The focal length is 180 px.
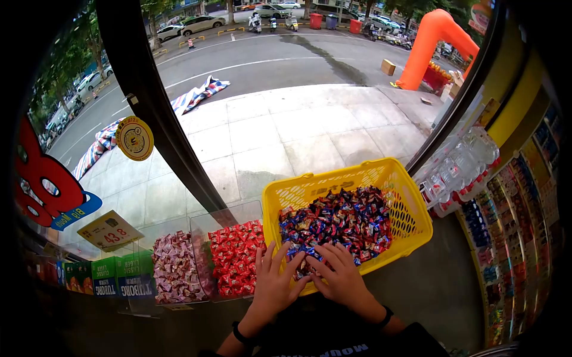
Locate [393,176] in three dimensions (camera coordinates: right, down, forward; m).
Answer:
(0.357, -0.032, 0.577)

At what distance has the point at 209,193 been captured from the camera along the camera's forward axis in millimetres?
596

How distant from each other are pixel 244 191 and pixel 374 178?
1455mm

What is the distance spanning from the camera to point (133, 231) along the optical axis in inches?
19.66

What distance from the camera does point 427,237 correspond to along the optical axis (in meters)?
0.427

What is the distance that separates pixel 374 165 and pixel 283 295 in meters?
0.474

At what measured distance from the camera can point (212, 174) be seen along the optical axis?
1.950 metres

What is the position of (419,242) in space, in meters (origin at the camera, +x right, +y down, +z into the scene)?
(0.376, 0.171, 0.426)

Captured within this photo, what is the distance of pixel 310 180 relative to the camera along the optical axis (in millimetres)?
524

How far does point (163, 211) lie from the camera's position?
160.3cm

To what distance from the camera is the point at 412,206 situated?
511 mm

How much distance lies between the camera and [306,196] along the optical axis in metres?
0.591

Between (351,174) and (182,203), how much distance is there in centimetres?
184.9

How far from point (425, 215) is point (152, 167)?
9.080ft

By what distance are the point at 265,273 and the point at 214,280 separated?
34.0cm

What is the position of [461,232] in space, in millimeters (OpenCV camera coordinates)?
(2603, 733, 1840)

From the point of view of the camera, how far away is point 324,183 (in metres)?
0.554

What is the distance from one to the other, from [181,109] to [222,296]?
12.741 ft
